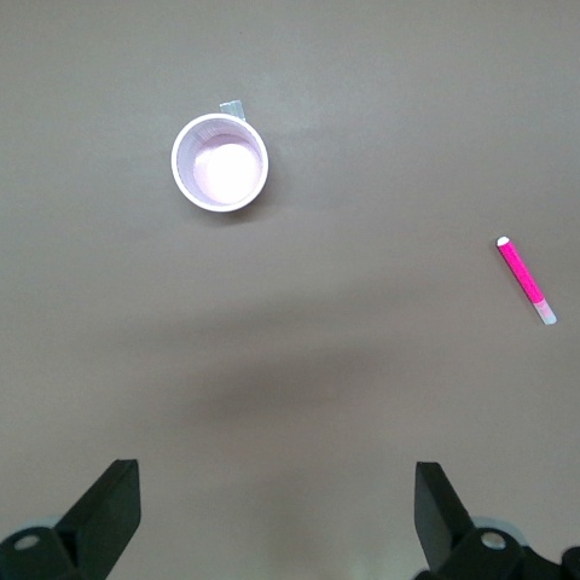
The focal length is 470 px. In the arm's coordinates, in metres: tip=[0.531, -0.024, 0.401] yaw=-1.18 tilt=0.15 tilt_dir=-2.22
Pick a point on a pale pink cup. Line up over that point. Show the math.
Pale pink cup: at (221, 163)
Going straight down, the gripper lands at: (273, 274)
Offset right in the image ≈ -0.055 m
Offset up in the image ≈ 0.130 m
Image right, in the arm's axes = (cos(yaw), sin(yaw)) = (cos(-1.18), sin(-1.18)) = (0.381, -0.925)
Image up, in the arm's axes = (-sin(yaw), cos(yaw)) = (0.925, 0.381)
Move = offset right × image right + offset up × image up = -0.055 × (0.381, -0.925) + 0.130 × (0.925, 0.381) = (0.099, 0.100) m
Goal = tip + move = (0.531, -0.024) + (0.099, 0.100) = (0.630, 0.076) m
Distance to move = √(0.099² + 0.100²) = 0.141 m
Lined up before the move (within 0.02 m)? 0.141 ≥ 0.02, so no
